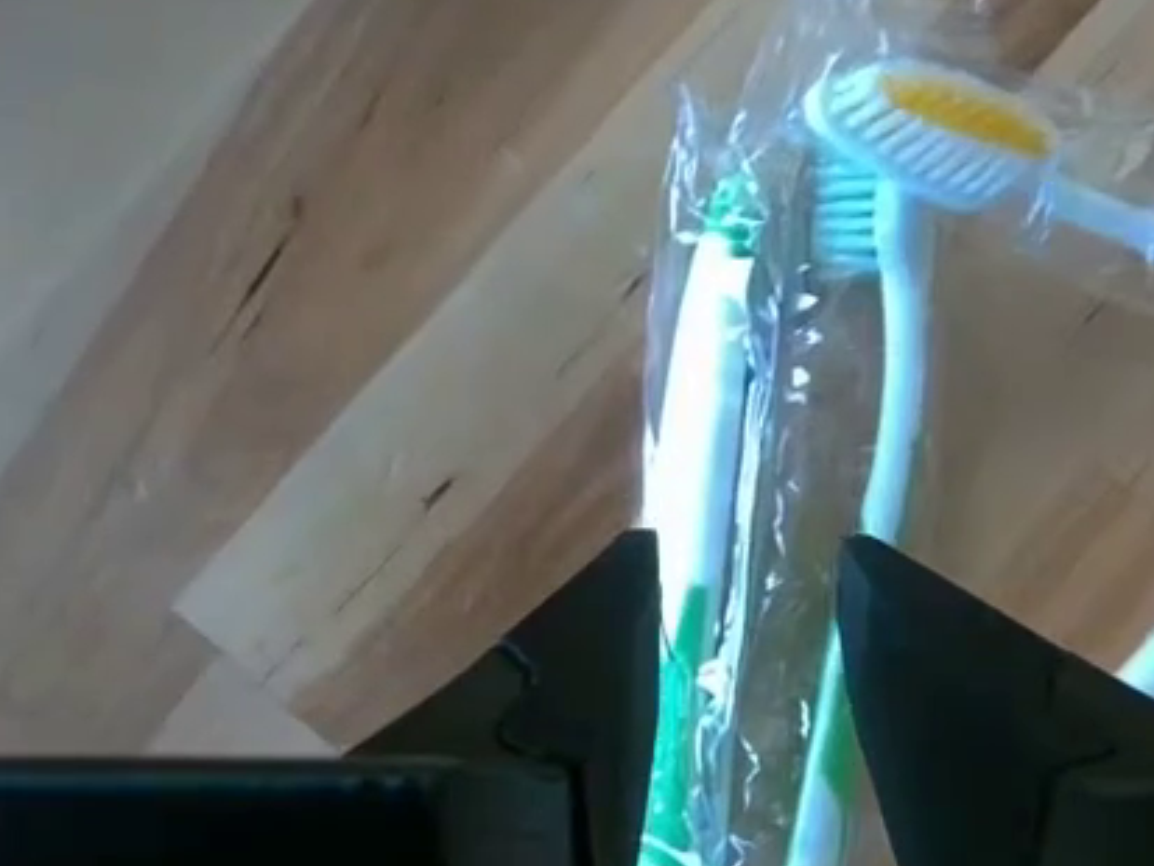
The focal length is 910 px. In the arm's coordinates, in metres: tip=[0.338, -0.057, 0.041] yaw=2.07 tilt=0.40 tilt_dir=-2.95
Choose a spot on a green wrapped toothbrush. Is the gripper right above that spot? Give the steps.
Green wrapped toothbrush: at (697, 445)
Where the gripper would land: (713, 562)
Gap right in the picture: about -0.003 m
Gap up in the picture: about 0.016 m
Picture right, in the arm's axes = (cos(yaw), sin(yaw)) = (cos(2.07), sin(2.07)) = (-0.479, 0.878)
Picture up, in the arm's axes = (-sin(yaw), cos(yaw)) = (-0.878, -0.479)
Move = gap right * picture right + gap up * picture up = -0.003 * (-0.479, 0.878) + 0.016 * (-0.878, -0.479) = (-0.013, -0.010) m
Goal = tip + move = (0.338, -0.057) + (-0.013, -0.010) = (0.325, -0.067) m
Distance to move = sqrt((-0.013)^2 + (-0.010)^2) = 0.016 m
Lined up (within 0.02 m)? 0.016 < 0.02, so yes
